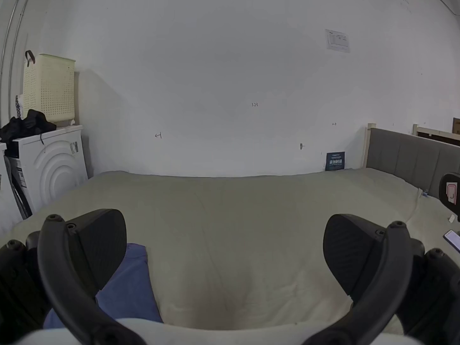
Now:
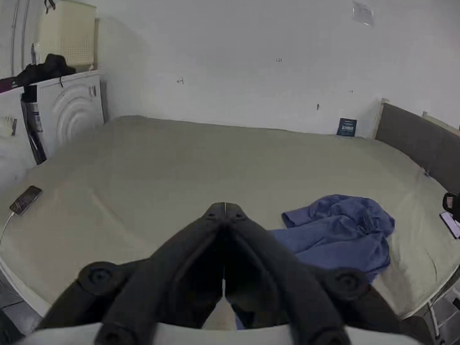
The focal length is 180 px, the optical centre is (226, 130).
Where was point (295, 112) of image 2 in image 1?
[278, 156]
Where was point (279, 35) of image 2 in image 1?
[253, 79]
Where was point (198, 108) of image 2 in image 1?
[179, 161]
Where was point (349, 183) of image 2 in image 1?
hidden
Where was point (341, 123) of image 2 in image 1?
[328, 158]
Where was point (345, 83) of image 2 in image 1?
[327, 117]
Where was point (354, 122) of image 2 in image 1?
[342, 154]
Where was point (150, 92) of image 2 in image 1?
[130, 147]
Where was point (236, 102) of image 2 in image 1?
[216, 152]
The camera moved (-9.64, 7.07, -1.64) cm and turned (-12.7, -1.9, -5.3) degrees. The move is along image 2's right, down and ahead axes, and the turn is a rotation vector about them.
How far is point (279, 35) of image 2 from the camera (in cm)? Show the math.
Match in image 1: (253, 79)
Lens distortion: too large to triangulate
Depth: about 104.9 cm
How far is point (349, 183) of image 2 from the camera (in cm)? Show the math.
Match in image 1: hidden, so can't triangulate
Depth: about 60.8 cm
